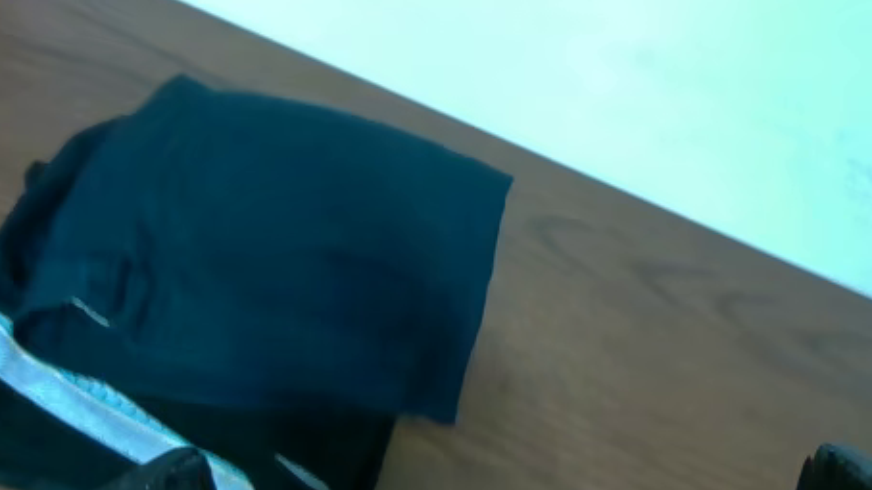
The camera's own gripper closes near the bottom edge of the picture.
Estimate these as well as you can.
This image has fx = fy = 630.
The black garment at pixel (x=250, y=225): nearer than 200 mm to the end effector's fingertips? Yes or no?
no
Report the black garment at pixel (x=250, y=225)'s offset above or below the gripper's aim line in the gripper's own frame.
86 mm down
